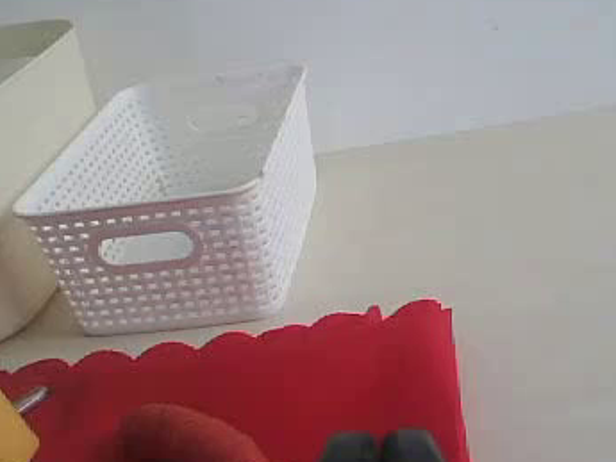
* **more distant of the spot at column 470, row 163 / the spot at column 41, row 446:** spot at column 470, row 163
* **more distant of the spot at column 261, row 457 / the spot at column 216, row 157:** spot at column 216, row 157
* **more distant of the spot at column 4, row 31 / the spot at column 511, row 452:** spot at column 4, row 31
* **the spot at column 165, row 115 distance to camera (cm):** 69
